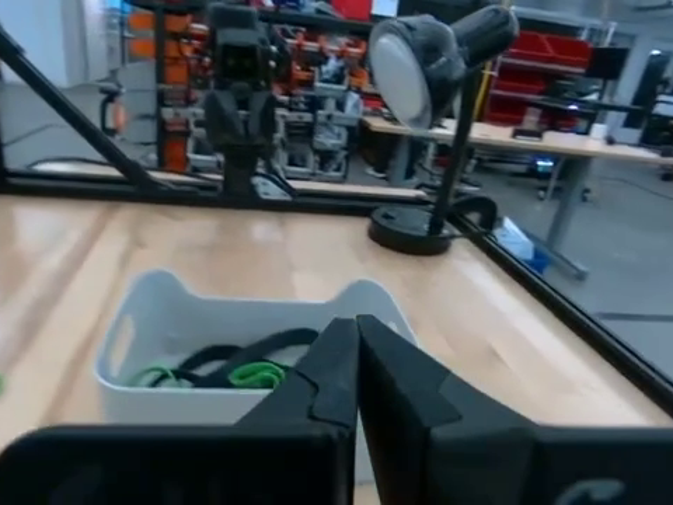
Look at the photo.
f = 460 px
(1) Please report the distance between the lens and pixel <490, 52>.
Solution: about 0.52 meters
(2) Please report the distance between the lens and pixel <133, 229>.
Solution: about 0.59 meters
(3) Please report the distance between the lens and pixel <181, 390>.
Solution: about 0.23 meters
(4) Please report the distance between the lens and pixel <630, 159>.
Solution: about 2.68 meters
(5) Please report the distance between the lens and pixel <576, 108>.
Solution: about 3.59 meters
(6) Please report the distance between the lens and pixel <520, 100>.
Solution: about 3.50 meters
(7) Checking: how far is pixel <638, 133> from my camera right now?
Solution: about 4.94 meters
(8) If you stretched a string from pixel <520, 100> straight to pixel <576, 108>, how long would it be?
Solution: about 0.46 meters
